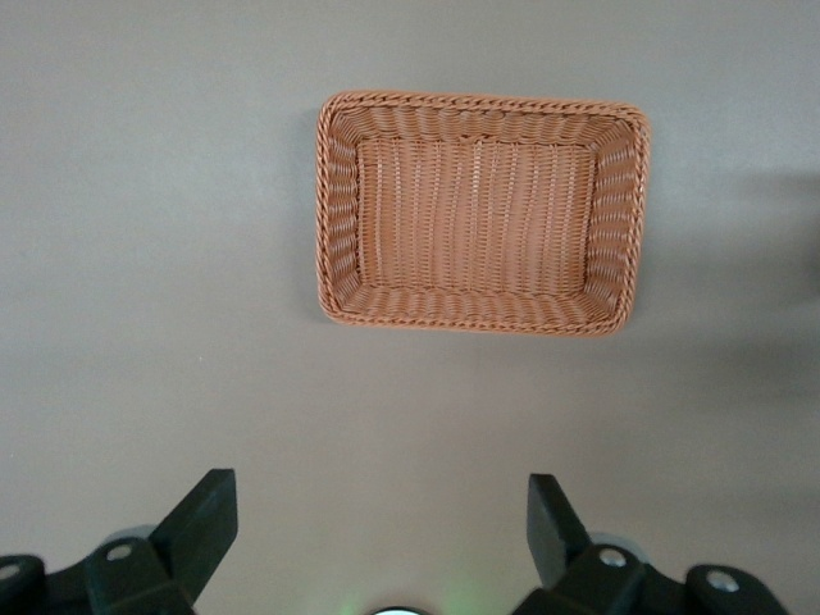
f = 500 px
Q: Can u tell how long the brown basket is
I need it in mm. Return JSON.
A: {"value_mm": 345}
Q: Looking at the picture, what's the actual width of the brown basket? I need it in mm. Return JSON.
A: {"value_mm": 245}
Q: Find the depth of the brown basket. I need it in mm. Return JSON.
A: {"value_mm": 587}
